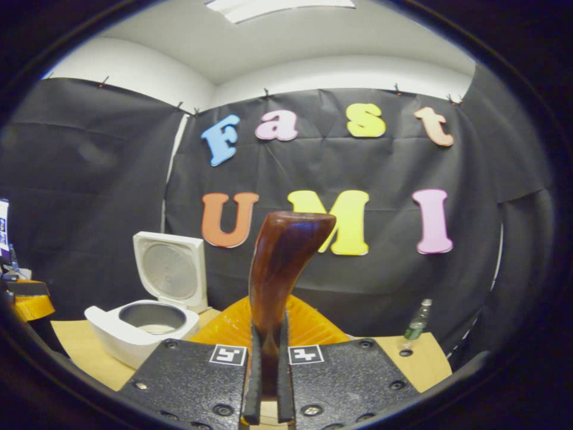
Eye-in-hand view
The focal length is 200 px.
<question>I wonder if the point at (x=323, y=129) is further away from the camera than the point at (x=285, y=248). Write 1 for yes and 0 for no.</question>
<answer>1</answer>
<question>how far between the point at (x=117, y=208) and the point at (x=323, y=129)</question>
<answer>Best guess: 1142 mm.</answer>
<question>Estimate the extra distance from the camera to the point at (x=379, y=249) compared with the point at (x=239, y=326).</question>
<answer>The point at (x=379, y=249) is farther by 606 mm.</answer>
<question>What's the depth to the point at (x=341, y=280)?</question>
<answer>702 mm.</answer>
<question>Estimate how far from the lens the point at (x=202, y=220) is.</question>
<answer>Around 897 mm.</answer>
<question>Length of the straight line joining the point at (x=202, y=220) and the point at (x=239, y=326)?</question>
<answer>It comes to 909 mm.</answer>
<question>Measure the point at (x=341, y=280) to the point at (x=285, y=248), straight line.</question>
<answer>Somewhere around 727 mm.</answer>
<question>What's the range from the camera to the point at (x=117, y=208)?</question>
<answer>698 mm, roughly.</answer>
